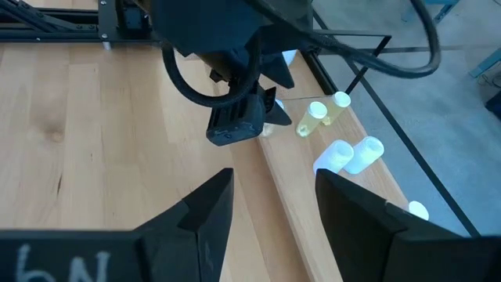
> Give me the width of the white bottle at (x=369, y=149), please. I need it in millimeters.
34 millimeters, roughly.
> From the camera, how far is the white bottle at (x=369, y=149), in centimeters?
Its depth is about 34.8 centimeters.
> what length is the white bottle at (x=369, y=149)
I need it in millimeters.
Maybe 66 millimeters.
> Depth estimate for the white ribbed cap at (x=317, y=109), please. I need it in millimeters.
Maybe 366 millimeters.
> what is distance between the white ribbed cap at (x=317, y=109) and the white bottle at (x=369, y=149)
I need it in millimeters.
Close to 90 millimeters.
